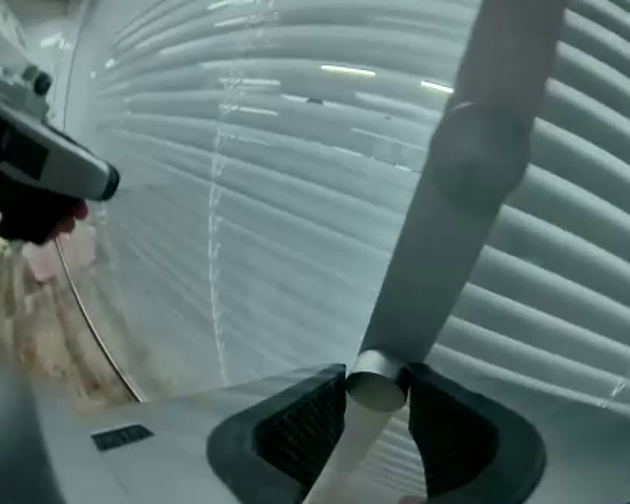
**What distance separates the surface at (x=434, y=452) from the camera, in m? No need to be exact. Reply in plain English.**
0.06 m from the camera.

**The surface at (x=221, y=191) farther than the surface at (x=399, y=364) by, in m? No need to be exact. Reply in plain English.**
The surface at (x=221, y=191) is farther by 0.09 m.

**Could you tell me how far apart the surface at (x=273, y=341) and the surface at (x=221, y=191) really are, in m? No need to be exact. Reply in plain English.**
About 0.13 m apart.

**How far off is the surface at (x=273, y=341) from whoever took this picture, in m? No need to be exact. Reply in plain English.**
Roughly 0.20 m.

